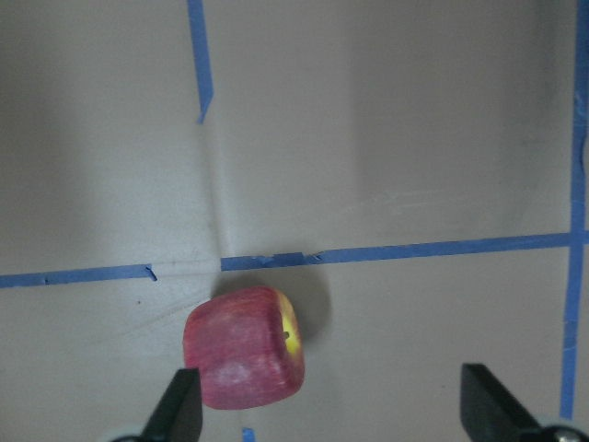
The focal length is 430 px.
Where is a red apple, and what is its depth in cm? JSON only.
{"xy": [242, 336], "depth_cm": 24.9}
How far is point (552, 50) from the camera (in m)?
0.266
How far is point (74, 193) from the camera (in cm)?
29.8
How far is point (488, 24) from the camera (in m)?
0.264
